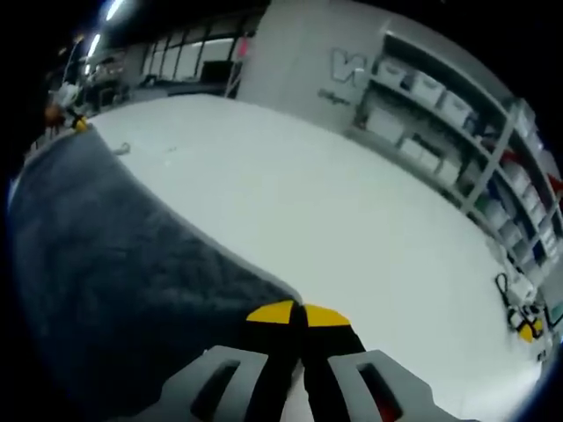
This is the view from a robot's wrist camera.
What's the distance to the spot at <419, 268> from the camera position? Tell me briefly. Answer: Somewhere near 19.3 cm.
depth of the spot at <307, 94>
Tell me briefly. Answer: 203.0 cm, roughly.
distance camera the spot at <279, 110>
Tell me briefly. Answer: That's 229.3 cm.
i need the depth for the spot at <374, 98>
Tell me briefly. Answer: The camera is 172.4 cm from the spot at <374, 98>.
Estimate the true distance between the spot at <196, 168> and the spot at <374, 98>. Tell me briefly. Answer: Approximately 231.4 cm.
Roughly how far is the spot at <279, 110> from the spot at <307, 94> in the actual scene? Tell me briefly. Answer: I get 46.8 cm.
